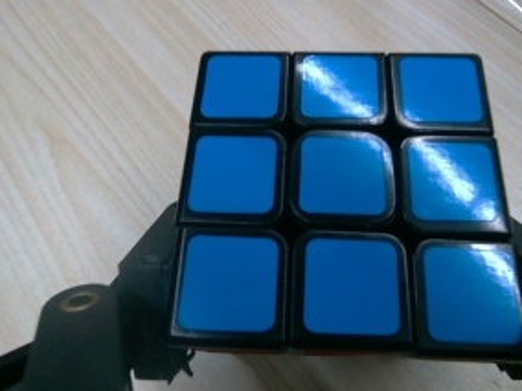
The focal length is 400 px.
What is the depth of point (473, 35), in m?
0.155
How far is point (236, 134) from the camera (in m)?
0.071
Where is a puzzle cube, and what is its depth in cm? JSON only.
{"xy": [344, 199], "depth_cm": 6.7}
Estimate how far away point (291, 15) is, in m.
0.159
